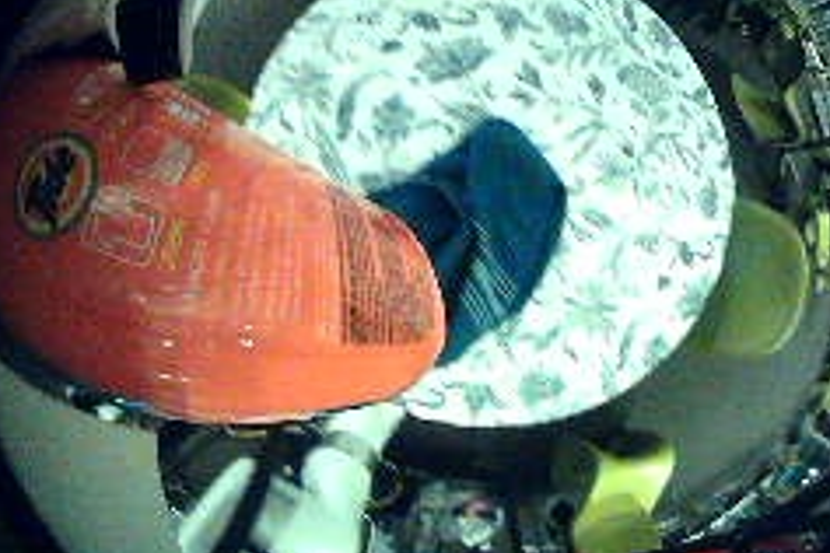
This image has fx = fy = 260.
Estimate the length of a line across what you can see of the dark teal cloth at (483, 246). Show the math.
True size ≈ 21.8 cm
Edges: (430, 166), (521, 303)
Size in the image = √((521 − 430)² + (303 − 166)²) = 164 px
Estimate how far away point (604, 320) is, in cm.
38.3
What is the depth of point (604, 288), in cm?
37.8
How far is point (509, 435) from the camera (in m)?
1.31
